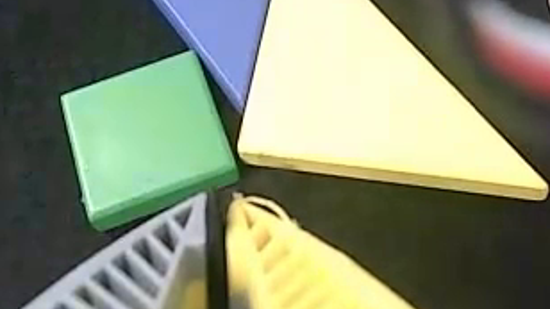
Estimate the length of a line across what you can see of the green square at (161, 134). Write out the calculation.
Real size ~ 3.4 cm
Opposite edges: (75, 166), (218, 114)
Size in pixels = sqrt((218 - 75)**2 + (166 - 114)**2) = 152 px
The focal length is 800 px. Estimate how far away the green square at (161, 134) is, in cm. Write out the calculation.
Depth = focal length * real size / size in pixels = 800 * 3.4 / 152 = 17.9 cm
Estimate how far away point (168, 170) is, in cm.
17.7
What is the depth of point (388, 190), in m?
0.175
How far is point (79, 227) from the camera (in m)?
0.183
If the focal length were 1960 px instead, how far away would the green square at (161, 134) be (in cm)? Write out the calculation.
Depth = focal length * real size / size in pixels = 1960 * 3.4 / 152 = 43.8 cm
